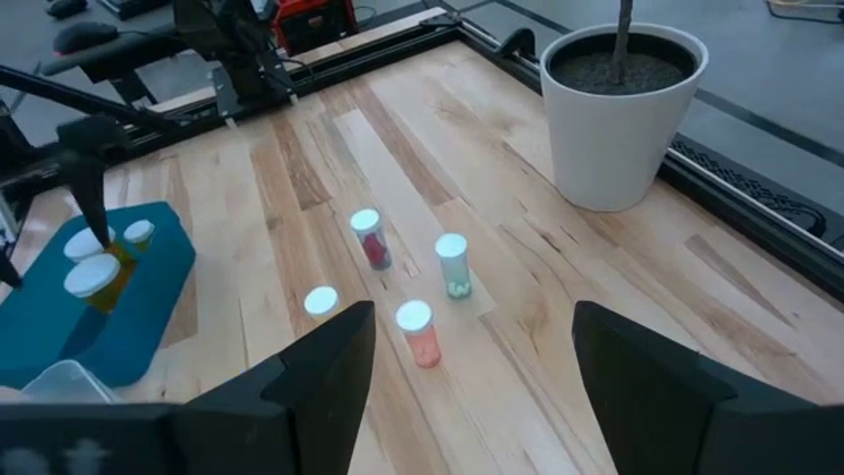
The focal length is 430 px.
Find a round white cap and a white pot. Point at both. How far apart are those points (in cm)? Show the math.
Round white cap: pixel (323, 298), depth ≈ 34.0 cm
White pot: pixel (611, 131), depth ≈ 35.2 cm
Difference across the image ≈ 26.8 cm
Depth difference = 35.2 − 34.0 = 1.2 cm
Straight-line distance = √(difference across the image² + depth difference²) = √(26.8² + 1.2²) = 26.8 cm
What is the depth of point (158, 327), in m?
0.414
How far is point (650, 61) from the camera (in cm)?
39.3
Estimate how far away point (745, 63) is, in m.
2.110
